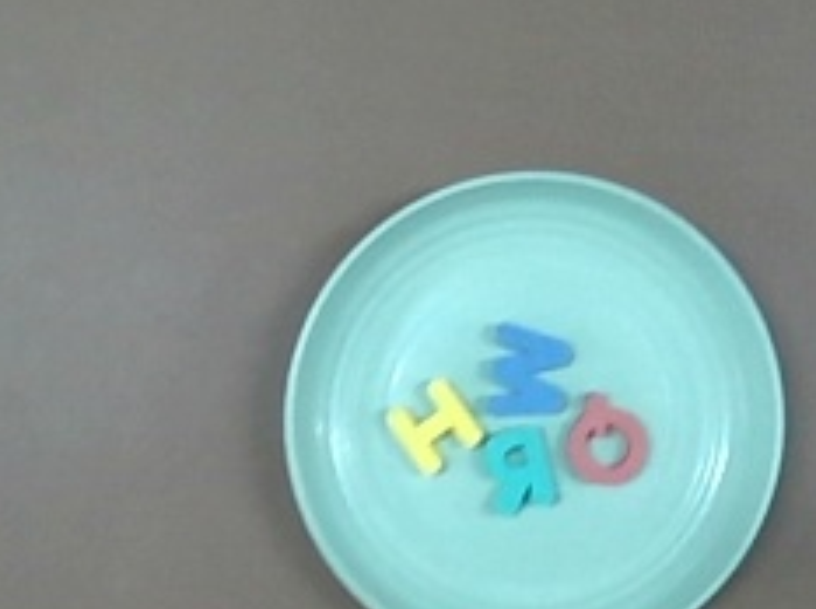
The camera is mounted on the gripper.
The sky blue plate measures 201 mm across.
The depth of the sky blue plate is 566 mm.
